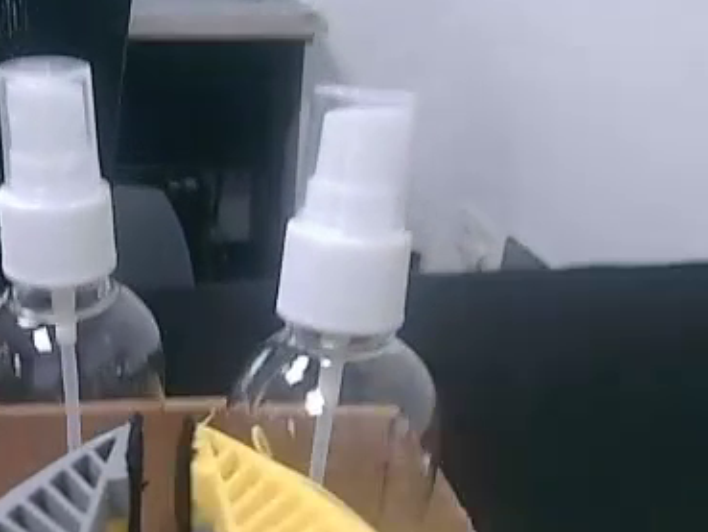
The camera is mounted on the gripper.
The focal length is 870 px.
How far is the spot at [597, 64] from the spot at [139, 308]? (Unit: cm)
121.6
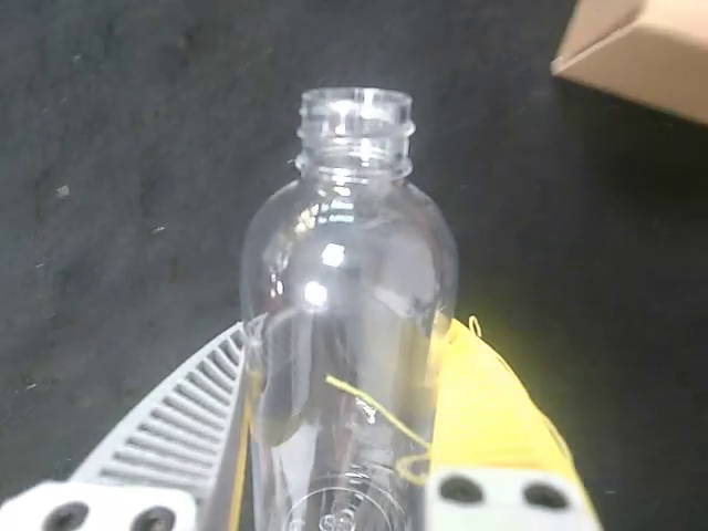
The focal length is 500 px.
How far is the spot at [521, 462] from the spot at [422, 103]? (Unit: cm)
11.3
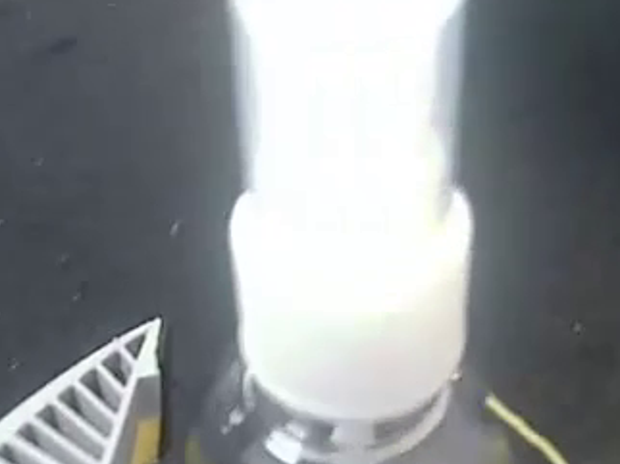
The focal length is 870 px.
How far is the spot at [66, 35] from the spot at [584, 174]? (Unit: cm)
22.3
